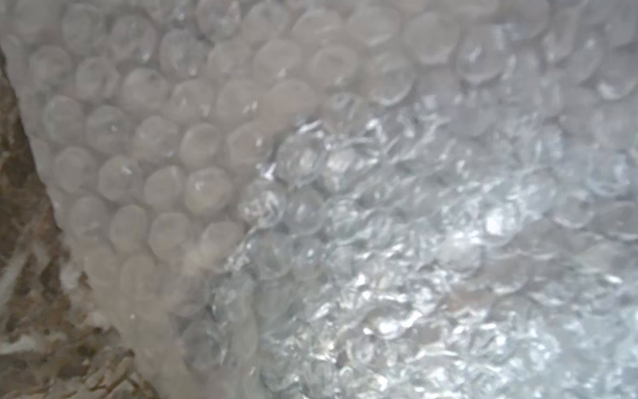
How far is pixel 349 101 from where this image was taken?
0.092m

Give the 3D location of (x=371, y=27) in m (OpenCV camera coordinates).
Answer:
(0.010, -0.034, 0.093)

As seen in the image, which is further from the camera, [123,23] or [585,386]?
[585,386]

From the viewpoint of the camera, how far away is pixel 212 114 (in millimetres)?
87

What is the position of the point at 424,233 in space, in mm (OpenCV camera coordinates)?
(24, 8, 96)

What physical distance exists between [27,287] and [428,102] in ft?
0.334

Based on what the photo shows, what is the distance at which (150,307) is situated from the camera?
84 millimetres

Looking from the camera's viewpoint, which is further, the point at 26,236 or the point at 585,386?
the point at 585,386

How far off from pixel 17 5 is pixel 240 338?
89 mm

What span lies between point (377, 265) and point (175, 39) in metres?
0.068

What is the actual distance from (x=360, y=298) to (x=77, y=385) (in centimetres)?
7.4

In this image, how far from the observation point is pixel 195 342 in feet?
0.282

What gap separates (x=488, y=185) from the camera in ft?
0.320

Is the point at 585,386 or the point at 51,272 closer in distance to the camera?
the point at 51,272

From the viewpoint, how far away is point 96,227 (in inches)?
3.23

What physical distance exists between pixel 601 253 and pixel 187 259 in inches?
3.80

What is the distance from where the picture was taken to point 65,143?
0.081m

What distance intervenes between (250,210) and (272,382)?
41 millimetres

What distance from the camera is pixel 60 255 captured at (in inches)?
3.16

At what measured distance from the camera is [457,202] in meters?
0.097

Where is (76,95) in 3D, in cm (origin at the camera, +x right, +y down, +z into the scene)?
(-5.6, -2.3, 8.2)
